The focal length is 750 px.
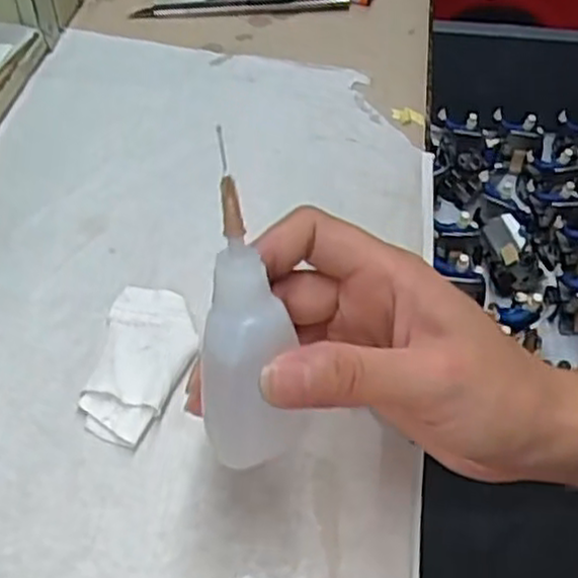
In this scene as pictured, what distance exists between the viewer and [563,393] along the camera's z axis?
24.9 centimetres

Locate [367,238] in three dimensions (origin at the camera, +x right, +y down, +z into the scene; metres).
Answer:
(0.026, -0.017, 0.245)

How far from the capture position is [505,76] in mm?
698

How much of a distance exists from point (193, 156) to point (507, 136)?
425 mm

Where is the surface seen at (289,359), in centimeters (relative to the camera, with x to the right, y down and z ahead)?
(0.0, 2.1, 22.2)

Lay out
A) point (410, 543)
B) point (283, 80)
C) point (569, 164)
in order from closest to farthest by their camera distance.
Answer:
point (410, 543), point (283, 80), point (569, 164)

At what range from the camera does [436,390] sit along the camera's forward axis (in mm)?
221

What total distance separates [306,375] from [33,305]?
0.150m

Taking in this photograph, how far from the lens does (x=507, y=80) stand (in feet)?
2.293

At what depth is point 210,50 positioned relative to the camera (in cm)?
45.4

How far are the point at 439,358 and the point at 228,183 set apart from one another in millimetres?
82

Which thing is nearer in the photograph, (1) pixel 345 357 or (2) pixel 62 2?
(1) pixel 345 357

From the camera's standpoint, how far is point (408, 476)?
274 millimetres

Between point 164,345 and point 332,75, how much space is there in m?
0.207

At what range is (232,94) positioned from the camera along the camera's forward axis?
41.4cm

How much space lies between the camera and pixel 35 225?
35.1cm

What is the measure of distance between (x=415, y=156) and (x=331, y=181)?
46 millimetres

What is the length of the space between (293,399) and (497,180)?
54.5cm

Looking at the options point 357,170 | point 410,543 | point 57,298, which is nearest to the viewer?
point 410,543

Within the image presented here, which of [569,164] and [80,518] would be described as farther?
[569,164]

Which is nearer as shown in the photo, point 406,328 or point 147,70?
point 406,328

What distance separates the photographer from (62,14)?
0.446 meters

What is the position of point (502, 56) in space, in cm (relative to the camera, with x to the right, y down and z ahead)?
(20.1, -21.9, 69.5)
